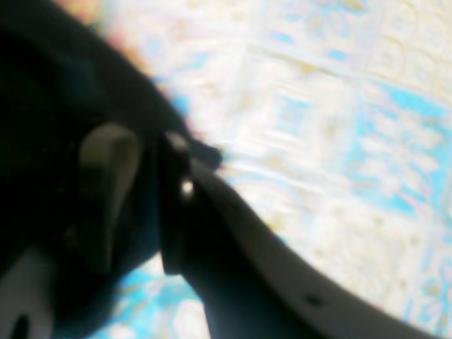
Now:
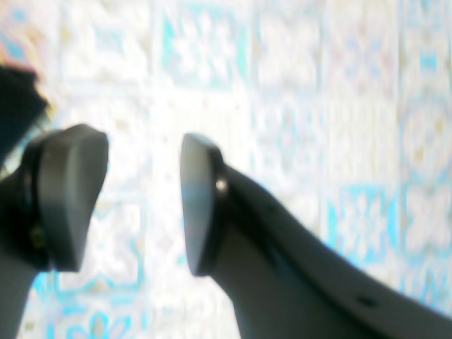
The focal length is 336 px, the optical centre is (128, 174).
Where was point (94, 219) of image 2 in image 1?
hidden
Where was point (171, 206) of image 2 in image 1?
hidden
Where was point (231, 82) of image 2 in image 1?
[417, 207]
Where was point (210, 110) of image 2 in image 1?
[381, 233]
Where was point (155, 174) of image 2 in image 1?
hidden
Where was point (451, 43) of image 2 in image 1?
out of view
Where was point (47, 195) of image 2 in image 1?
moved
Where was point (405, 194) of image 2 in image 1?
out of view
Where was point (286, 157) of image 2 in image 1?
out of view
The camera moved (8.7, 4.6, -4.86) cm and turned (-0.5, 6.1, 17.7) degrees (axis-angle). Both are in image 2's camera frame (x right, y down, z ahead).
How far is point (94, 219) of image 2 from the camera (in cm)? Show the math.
In image 1: hidden, so can't triangulate
Estimated depth ~ 28.1 cm
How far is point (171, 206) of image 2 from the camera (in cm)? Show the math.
In image 1: hidden, so can't triangulate
Estimated depth ~ 29.8 cm
